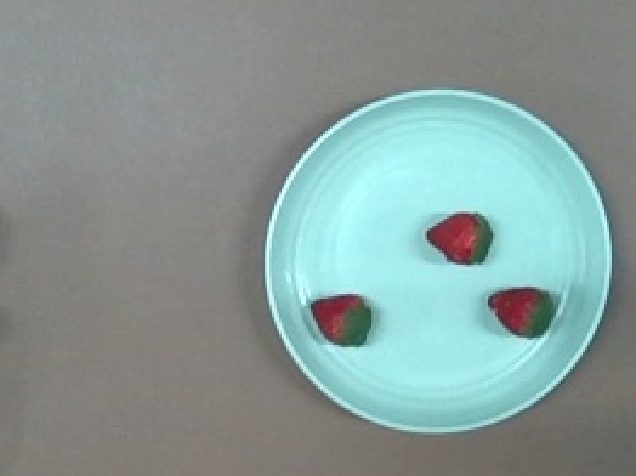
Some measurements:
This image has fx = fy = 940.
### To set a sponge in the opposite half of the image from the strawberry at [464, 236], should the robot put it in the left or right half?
Left

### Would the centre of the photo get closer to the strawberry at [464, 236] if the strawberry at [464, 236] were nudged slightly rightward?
No

